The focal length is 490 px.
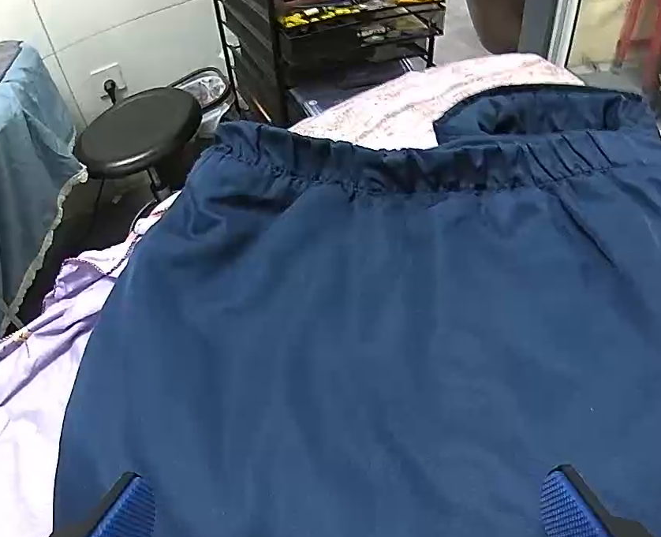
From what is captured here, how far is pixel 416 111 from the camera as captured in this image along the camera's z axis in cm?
44.7

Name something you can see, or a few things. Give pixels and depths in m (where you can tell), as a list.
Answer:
- black stool (137, 130): 1.011 m
- black wire shelf cart (334, 0)
- large navy blue garment (468, 355): 0.181 m

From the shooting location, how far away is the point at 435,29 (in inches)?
34.16

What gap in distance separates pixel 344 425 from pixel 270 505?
4.0 cm

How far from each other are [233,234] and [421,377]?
120mm

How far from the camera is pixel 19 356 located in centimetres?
40.3

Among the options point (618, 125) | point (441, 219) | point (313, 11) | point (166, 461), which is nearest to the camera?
point (166, 461)

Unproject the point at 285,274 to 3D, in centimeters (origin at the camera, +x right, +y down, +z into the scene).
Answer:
(-2.1, 0.3, 23.0)

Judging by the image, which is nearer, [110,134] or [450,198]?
[450,198]

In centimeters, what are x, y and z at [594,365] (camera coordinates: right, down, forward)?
(10.1, 3.4, 16.2)

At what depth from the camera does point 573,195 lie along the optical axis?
214 millimetres

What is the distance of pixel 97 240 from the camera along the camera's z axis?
4.437ft

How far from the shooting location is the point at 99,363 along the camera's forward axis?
0.200m

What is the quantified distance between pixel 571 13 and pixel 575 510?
79.12 inches

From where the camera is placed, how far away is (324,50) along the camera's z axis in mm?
815

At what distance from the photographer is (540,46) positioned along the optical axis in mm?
1720

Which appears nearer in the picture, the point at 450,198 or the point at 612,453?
the point at 612,453

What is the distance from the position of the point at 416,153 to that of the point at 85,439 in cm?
20.7
